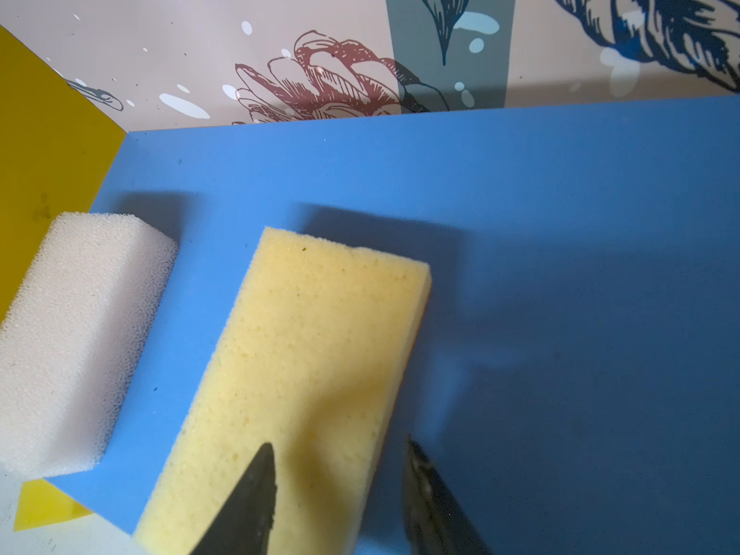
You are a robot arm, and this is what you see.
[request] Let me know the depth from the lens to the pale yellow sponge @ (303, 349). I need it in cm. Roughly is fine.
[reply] 11 centimeters.
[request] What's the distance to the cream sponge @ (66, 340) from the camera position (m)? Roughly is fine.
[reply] 0.13 meters.
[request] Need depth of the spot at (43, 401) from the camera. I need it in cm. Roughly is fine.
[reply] 12 centimeters.
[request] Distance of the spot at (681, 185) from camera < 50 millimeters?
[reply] No.
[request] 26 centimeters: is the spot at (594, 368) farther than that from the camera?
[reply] No.
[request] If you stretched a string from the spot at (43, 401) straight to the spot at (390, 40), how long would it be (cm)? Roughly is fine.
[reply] 30 centimeters.
